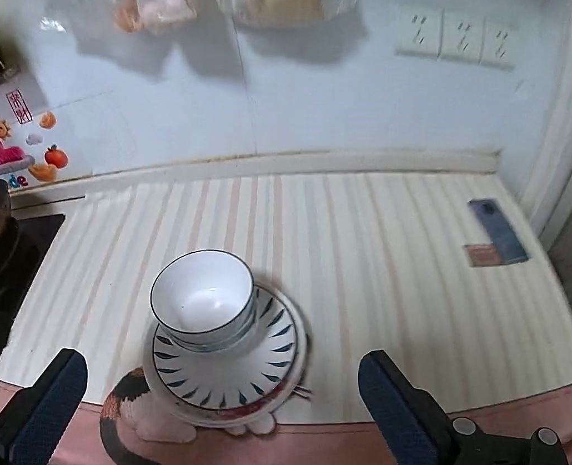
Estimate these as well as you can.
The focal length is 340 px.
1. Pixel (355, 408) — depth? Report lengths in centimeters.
36 cm.
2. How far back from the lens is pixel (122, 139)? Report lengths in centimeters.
60 cm.
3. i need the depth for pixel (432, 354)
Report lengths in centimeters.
40 cm.
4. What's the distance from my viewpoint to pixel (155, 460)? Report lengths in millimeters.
312 mm.
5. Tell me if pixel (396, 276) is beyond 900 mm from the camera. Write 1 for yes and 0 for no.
0
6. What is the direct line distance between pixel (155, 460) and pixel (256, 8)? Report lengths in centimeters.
58 cm.
